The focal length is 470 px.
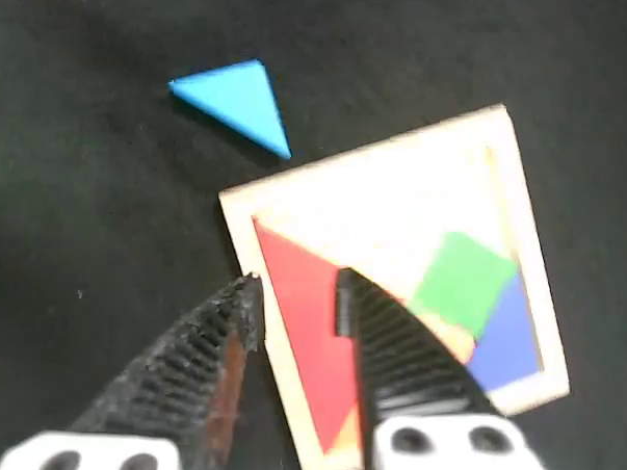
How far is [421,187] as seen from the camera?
0.199 metres

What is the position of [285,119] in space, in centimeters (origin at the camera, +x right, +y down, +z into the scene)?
(-1.1, -4.6, 18.7)

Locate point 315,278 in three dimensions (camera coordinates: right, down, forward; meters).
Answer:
(0.001, 0.018, 0.194)

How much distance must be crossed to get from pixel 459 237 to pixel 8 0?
0.194m

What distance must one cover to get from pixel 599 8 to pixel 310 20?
134mm

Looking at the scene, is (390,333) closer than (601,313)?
Yes

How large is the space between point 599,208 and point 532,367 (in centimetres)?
8.0

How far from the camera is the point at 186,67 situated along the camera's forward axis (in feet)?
0.577

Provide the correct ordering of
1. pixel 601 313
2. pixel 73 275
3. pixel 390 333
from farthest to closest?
pixel 601 313 > pixel 73 275 > pixel 390 333

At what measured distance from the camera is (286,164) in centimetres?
18.9

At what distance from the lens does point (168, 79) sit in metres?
0.175

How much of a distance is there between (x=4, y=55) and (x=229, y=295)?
0.124 meters

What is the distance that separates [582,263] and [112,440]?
0.218m

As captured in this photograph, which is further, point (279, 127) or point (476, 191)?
point (476, 191)

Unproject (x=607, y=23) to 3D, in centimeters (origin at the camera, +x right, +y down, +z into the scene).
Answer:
(13.3, -9.6, 21.5)

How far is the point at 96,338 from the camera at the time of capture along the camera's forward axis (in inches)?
7.09

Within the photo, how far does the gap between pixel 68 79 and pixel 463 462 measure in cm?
17.1

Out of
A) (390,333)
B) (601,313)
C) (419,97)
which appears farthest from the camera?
(601,313)

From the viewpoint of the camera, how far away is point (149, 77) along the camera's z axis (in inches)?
6.82

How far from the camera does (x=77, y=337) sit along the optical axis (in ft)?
0.584

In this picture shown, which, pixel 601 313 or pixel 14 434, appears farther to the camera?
pixel 601 313

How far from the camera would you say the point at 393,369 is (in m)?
0.095

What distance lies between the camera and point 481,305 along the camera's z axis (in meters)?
0.211
